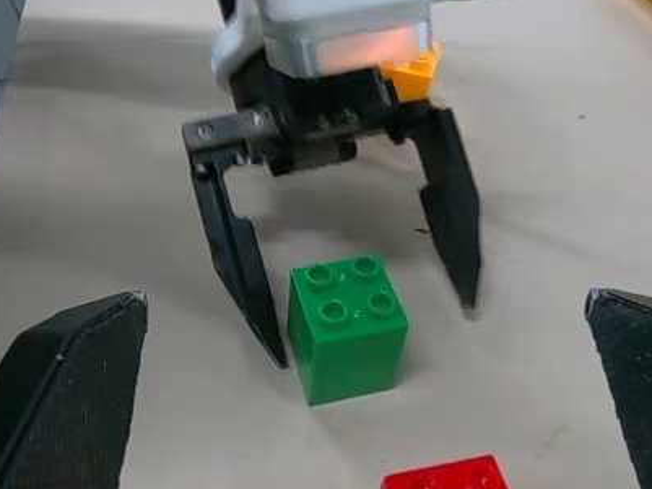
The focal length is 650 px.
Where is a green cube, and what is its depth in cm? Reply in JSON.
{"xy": [345, 315], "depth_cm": 19.0}
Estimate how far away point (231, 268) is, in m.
0.22
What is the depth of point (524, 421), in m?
0.21
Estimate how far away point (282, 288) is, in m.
0.24
